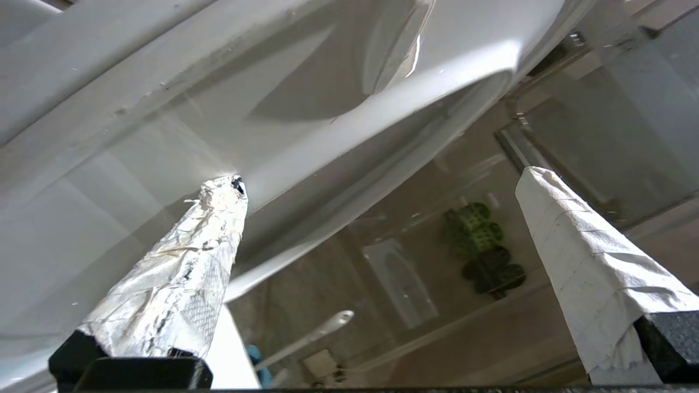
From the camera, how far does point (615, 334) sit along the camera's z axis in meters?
0.08

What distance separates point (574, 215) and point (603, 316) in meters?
0.03

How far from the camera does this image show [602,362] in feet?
0.27

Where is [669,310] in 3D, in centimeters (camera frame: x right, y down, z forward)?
(6.5, 2.2, 7.1)

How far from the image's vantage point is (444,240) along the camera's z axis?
1.61 metres

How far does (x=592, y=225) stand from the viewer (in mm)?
94

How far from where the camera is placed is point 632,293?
0.07 meters

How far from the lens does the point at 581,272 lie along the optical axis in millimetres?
90

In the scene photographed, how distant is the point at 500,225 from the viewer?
5.062 ft

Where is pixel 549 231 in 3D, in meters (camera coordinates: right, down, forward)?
(0.061, 0.009, 0.108)

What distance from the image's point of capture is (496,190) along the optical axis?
5.038 ft

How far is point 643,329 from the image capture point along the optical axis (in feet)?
0.23

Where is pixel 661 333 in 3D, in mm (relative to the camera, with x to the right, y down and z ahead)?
(59, 25, 67)

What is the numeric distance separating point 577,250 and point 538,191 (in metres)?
0.03
